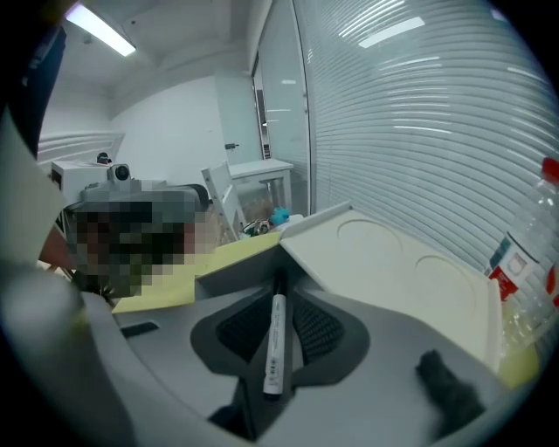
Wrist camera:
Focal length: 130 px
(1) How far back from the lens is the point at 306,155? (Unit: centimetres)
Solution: 79.3 centimetres
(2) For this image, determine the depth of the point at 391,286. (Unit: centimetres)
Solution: 8.8 centimetres
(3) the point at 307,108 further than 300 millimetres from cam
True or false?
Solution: True
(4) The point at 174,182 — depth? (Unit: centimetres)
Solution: 203.8 centimetres
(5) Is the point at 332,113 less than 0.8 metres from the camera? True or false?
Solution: True
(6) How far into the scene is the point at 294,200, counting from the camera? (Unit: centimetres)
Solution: 121.8 centimetres
